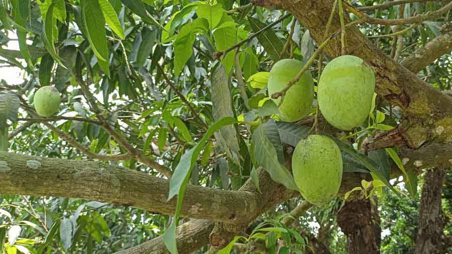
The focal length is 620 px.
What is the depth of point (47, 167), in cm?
93.4
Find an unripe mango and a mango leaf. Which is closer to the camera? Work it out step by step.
Unripe mango: pixel (346, 91), depth ≈ 87.4 cm
Mango leaf: pixel (224, 111), depth ≈ 102.0 cm
Depths: 87.4 < 102.0
Closer to the camera: unripe mango
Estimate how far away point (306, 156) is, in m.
0.936
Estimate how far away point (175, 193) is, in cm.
82.9
